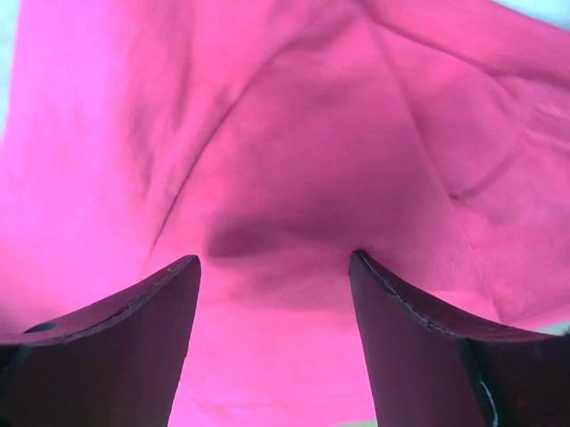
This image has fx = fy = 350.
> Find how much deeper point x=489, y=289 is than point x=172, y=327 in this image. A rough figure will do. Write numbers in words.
Three centimetres.
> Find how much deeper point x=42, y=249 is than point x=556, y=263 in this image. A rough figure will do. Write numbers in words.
Six centimetres.
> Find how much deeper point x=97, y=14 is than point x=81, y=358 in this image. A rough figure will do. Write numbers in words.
Six centimetres.
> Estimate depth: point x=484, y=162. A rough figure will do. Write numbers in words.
Twelve centimetres.
